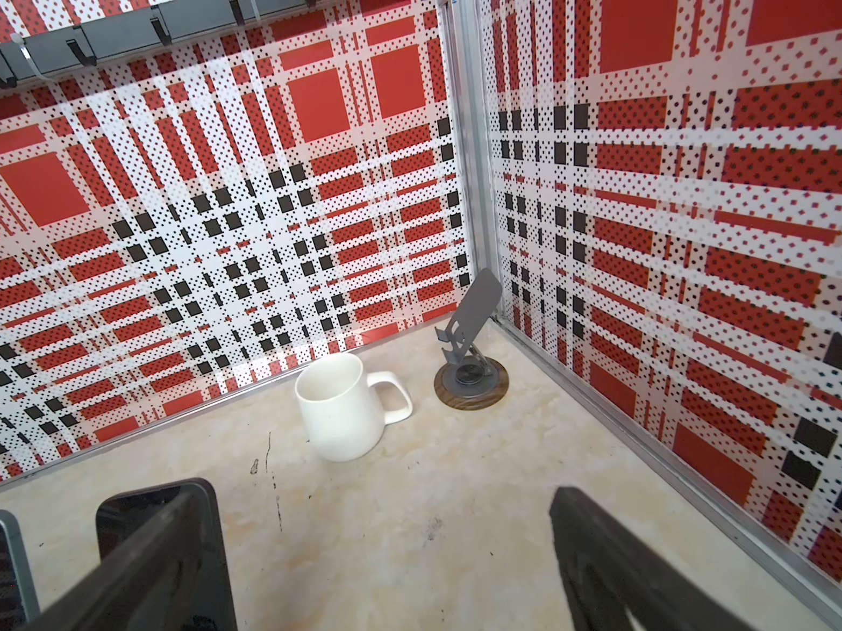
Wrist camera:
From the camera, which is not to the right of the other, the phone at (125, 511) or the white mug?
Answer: the phone
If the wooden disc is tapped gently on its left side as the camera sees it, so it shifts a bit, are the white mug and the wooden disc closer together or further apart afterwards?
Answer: further apart
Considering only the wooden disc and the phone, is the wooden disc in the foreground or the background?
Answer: the background
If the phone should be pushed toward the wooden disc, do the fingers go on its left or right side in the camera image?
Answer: left
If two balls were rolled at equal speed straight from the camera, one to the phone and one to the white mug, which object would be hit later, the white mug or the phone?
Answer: the white mug
